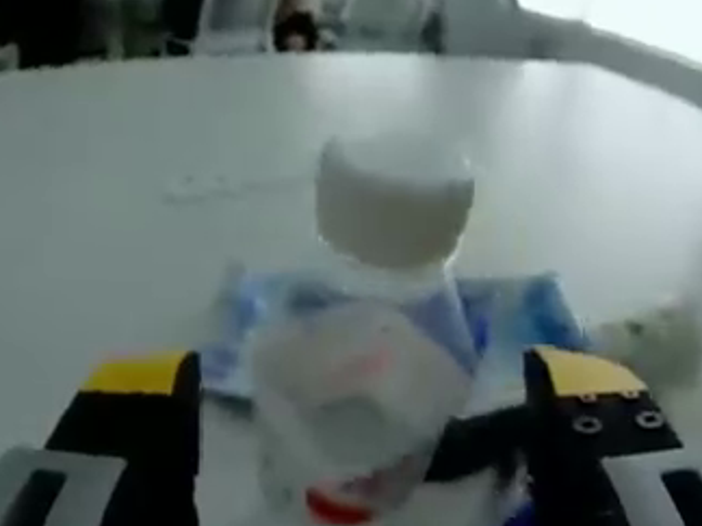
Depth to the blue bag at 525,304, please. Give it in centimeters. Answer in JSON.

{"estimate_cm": 26.7}

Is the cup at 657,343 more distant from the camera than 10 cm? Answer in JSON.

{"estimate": true}

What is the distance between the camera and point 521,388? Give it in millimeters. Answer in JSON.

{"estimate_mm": 215}

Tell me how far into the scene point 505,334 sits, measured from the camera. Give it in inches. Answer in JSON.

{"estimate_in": 10.1}

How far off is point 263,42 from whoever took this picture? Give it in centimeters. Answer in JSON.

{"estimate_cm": 208.7}

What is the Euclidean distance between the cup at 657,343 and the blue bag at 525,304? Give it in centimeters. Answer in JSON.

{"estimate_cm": 8.7}

